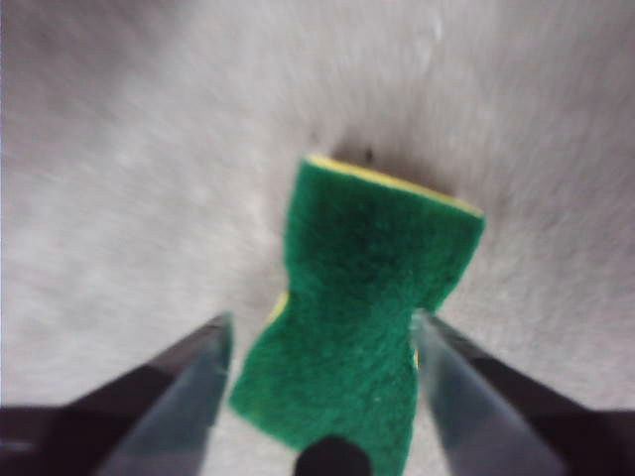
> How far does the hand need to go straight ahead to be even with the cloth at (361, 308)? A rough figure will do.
2 cm
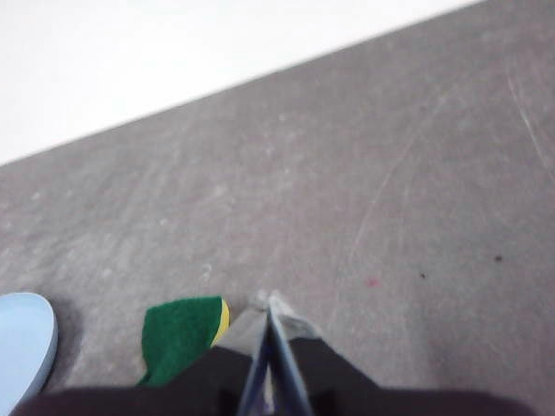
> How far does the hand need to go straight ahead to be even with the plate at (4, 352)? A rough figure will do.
22 cm
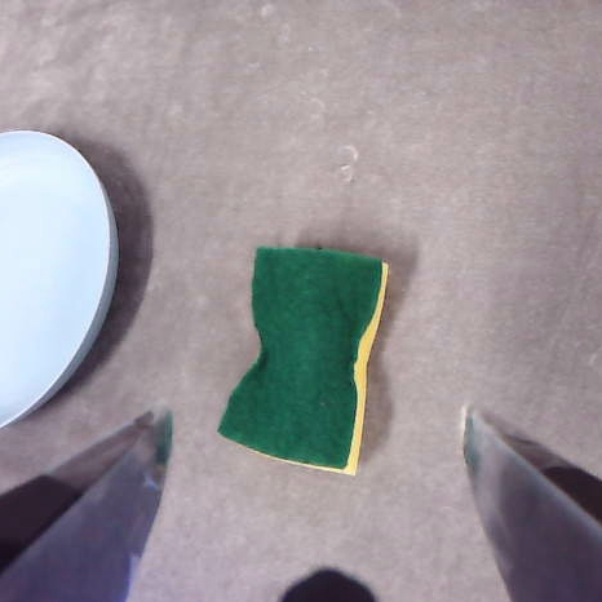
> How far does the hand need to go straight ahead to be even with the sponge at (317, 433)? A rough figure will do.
11 cm
